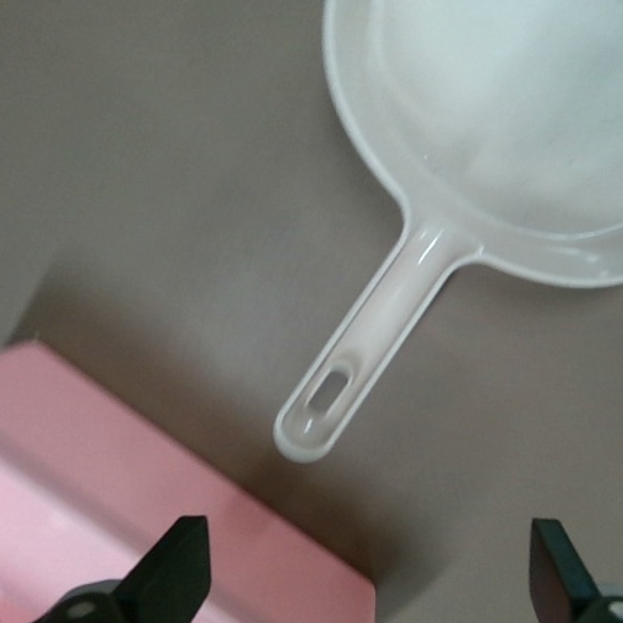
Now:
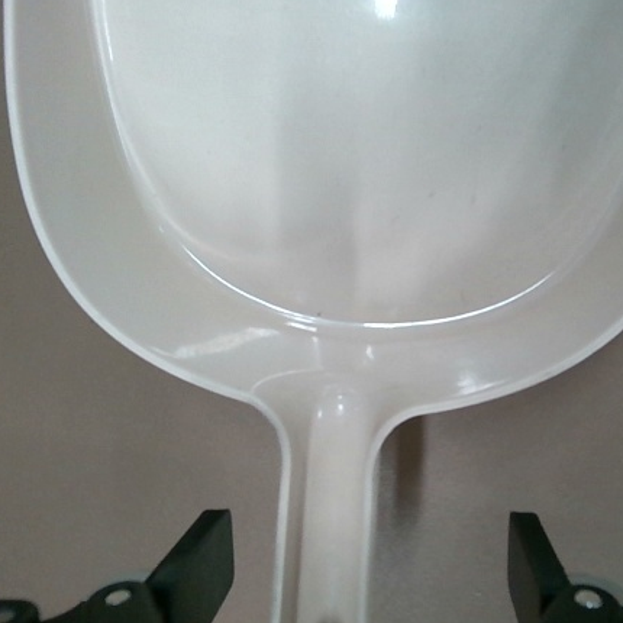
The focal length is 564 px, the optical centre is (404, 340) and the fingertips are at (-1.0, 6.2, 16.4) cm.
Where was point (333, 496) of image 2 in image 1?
[404, 284]
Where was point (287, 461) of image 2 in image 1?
[401, 243]
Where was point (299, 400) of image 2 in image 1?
[417, 213]
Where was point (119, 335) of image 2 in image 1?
[344, 109]
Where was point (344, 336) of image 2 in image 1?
[450, 197]
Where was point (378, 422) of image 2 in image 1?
[457, 255]
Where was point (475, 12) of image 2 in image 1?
out of view
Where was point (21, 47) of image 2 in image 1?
out of view
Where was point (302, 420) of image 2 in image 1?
[415, 225]
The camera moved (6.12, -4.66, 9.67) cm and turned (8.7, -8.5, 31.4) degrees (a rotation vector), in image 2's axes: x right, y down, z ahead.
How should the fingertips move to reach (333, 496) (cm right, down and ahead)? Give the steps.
Same point in image 1: (404, 284)
Lens distortion: small
With the camera's turn undone = (404, 284) rotated by (-8.7, 8.5, -31.4) degrees = (478, 351)
Parallax in x = 478 - 333 = 145 px
Pixels from centre = 478 - 404 = 74 px
Depth = (focal length × move right - pixels from centre × move ahead) / parallax = (564 × 6.12 - 74 × 9.67) / 145 = (3451.68 - 715.58) / 145 = 2736.1 / 145 = 18.9 cm
Right of the camera = (x - centre x) × depth / focal length = (333 - 404) × 18.9 / 564 = -2.4 cm
Down from the camera = (y - centre y) × depth / focal length = (496 - 340) × 18.9 / 564 = 5.2 cm
Offset = (right, down, depth) - fingertips = (-2.4, 5.2, 18.9) - (-1.0, 6.2, 16.4) = (-1.4, -1.0, 2.5) cm
Between the fingers? no
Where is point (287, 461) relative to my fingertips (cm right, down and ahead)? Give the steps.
Same point in image 1: (401, 243)
Lens distortion: small
With the camera's turn undone = (401, 243) rotated by (-8.7, 8.5, -31.4) degrees = (454, 319)
Parallax in x = 454 - 287 = 167 px
Pixels from centre = 454 - 404 = 50 px
Depth = (focal length × move right - pixels from centre × move ahead) / parallax = (564 × 6.12 - 50 × 9.67) / 167 = (3451.68 - 483.5) / 167 = 2968.18 / 167 = 17.8 cm
Right of the camera = (x - centre x) × depth / focal length = (287 - 404) × 17.8 / 564 = -3.7 cm
Down from the camera = (y - centre y) × depth / focal length = (461 - 340) × 17.8 / 564 = 3.8 cm
Offset = (right, down, depth) - fingertips = (-3.7, 3.8, 17.8) - (-1.0, 6.2, 16.4) = (-2.7, -2.4, 1.4) cm
Between the fingers? no
